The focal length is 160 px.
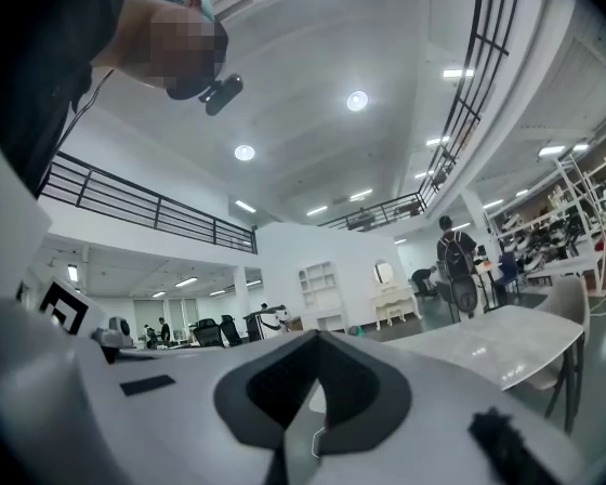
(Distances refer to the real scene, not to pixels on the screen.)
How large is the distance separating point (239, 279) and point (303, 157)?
15.305 ft

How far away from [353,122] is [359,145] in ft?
3.424

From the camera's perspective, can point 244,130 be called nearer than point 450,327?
No

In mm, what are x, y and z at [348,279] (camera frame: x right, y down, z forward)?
(1133, 930, 3824)

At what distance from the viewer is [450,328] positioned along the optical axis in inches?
27.58

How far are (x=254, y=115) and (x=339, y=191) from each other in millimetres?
5057

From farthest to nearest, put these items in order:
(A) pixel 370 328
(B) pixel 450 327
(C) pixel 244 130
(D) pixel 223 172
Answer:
1. (D) pixel 223 172
2. (C) pixel 244 130
3. (A) pixel 370 328
4. (B) pixel 450 327

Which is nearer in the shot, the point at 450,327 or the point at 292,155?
the point at 450,327

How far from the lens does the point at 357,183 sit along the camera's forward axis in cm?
730.8

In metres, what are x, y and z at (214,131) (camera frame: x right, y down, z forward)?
(-2.623, -3.210, 3.975)

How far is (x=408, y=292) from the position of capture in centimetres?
287.0

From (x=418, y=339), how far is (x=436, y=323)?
7.957 feet

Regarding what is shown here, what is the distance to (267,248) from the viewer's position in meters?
4.959

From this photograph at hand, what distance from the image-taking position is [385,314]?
125.69 inches

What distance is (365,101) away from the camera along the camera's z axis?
2906 mm

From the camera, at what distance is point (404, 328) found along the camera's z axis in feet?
8.586

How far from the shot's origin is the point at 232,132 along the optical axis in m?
4.179
